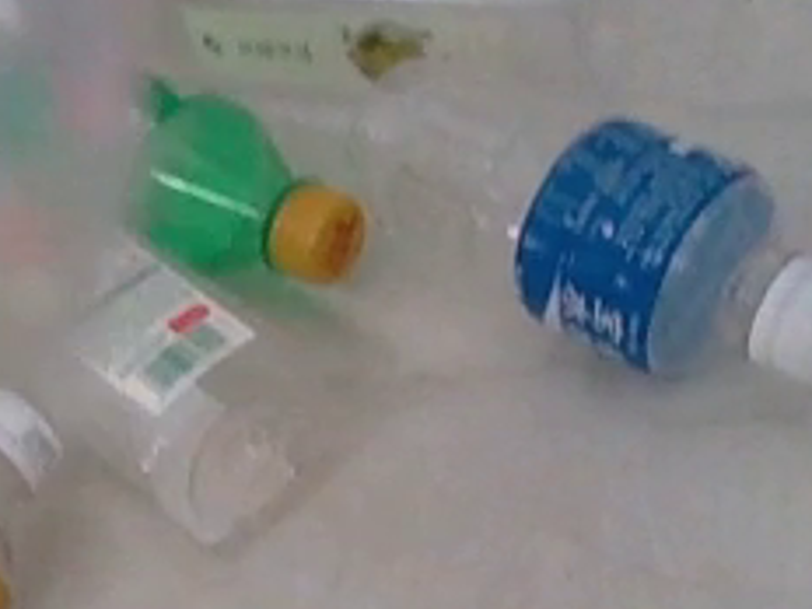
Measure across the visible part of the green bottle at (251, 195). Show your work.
Actual span ~ 4.9 cm
Endpoints: (245, 268), (258, 122)
Apparent span = sqrt((258 - 245)**2 + (268 - 122)**2) = 147 px
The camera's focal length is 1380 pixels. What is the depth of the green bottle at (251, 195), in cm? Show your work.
Distance from the camera = focal length * actual span / apparent span = 1380 * 4.9 / 147 = 46.0 cm
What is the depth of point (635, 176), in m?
0.37
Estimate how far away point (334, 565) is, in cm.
39.9
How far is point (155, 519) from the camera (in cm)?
42.6
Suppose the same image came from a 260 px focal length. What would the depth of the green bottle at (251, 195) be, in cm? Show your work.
Distance from the camera = focal length * actual span / apparent span = 260 * 4.9 / 147 = 8.7 cm
